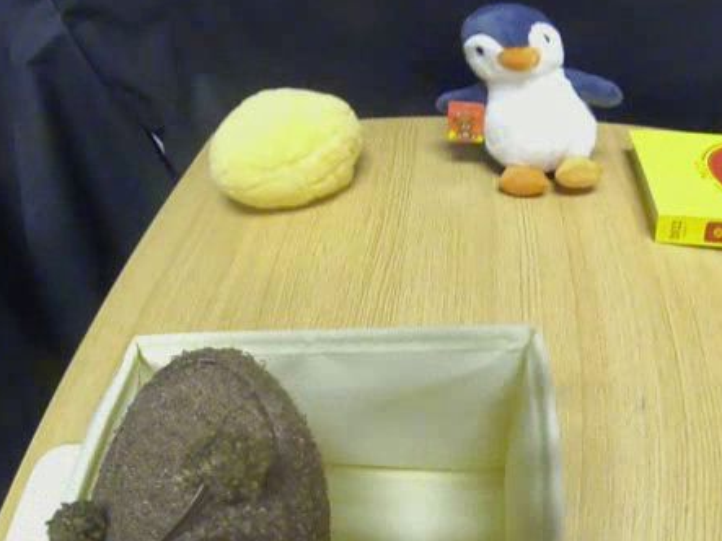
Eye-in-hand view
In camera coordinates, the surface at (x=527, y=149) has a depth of 514 mm.
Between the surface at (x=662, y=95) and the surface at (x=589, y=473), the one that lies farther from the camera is the surface at (x=662, y=95).
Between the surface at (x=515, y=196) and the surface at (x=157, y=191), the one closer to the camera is the surface at (x=515, y=196).
